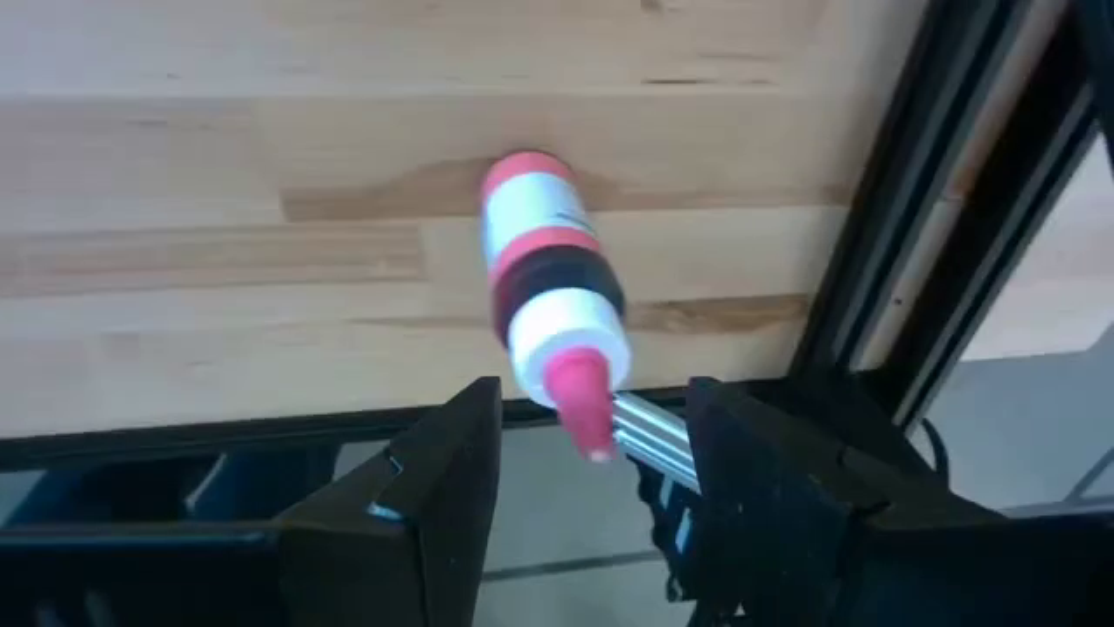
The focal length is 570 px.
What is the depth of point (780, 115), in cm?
20.6
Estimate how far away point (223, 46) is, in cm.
16.5
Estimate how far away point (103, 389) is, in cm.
23.2
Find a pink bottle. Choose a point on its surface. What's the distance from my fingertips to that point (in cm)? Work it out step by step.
Where the fingertips would meet: pixel (609, 410), depth ≈ 10.9 cm
Pink bottle: pixel (554, 265), depth ≈ 15.2 cm
Forward = object depth - fingertip depth = 15.2 - 10.9 = 4.3 cm
Right of the fingertips ≈ -1.1 cm
Down from the fingertips ≈ -3.1 cm
Total distance = √(forward² + right² + down²) = √(4.3² + (-1.1)² + (-3.1)²) = 5.4 cm
